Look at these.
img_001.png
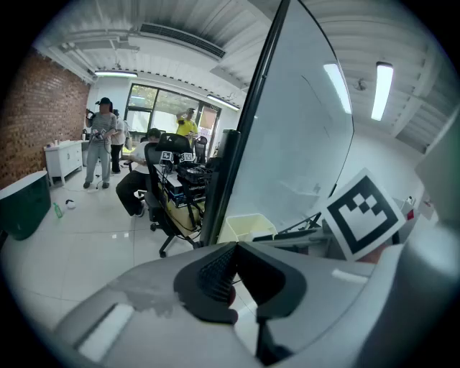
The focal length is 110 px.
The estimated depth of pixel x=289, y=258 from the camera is 0.061 m.
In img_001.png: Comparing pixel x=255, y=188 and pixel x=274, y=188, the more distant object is pixel x=274, y=188.
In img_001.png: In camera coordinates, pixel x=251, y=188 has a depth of 0.252 m.
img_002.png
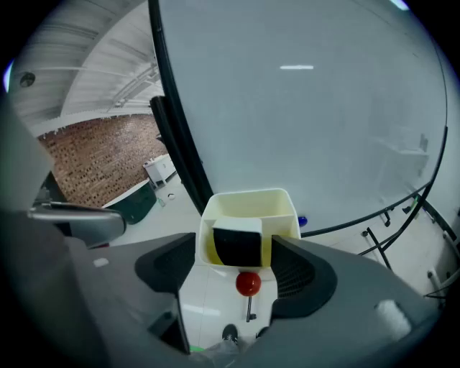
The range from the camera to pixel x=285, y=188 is 0.168 m.
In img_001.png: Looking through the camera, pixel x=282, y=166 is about 0.282 m away.
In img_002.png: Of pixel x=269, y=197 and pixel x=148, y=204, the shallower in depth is pixel x=269, y=197.
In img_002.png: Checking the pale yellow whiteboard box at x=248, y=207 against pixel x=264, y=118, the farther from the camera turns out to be the pale yellow whiteboard box at x=248, y=207.
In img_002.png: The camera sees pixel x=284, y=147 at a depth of 0.135 m.
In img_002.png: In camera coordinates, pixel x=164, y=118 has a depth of 0.116 m.
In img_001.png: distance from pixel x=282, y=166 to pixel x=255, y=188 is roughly 0.107 m
